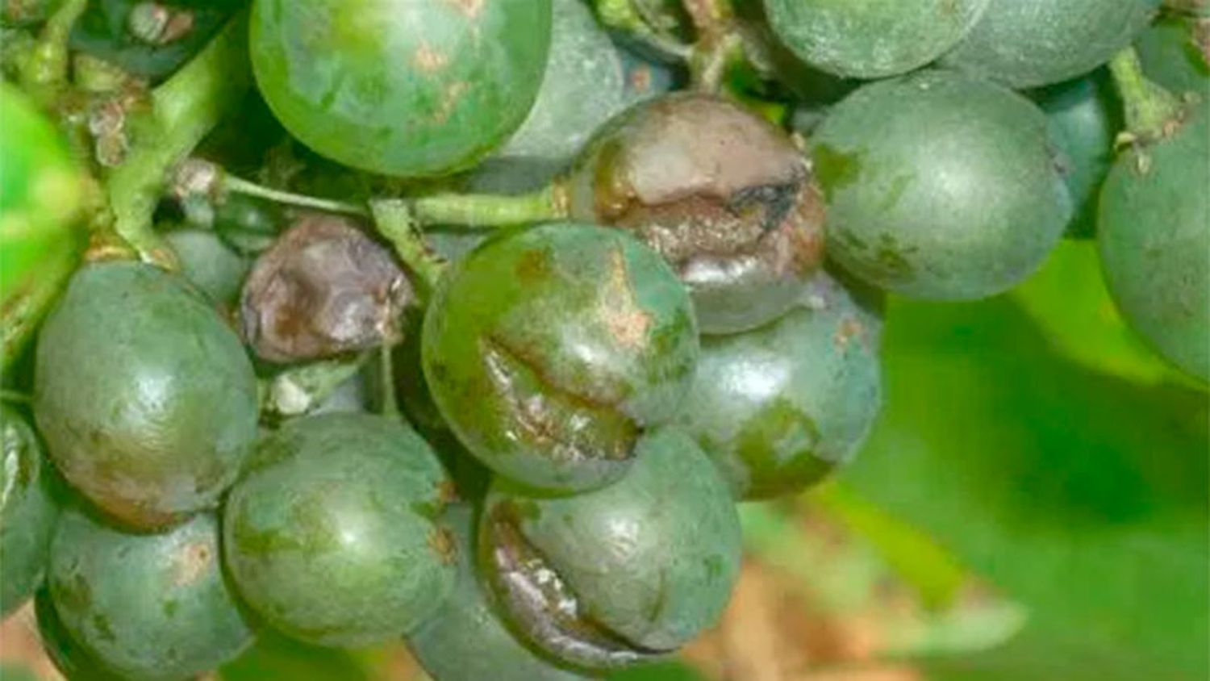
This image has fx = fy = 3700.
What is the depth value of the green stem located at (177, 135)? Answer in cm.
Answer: 19.5 cm
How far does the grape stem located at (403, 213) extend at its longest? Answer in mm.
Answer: 20 mm
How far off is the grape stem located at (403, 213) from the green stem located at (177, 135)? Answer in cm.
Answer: 1.3 cm
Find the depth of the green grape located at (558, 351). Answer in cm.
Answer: 18.7 cm
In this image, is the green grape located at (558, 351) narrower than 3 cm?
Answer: yes
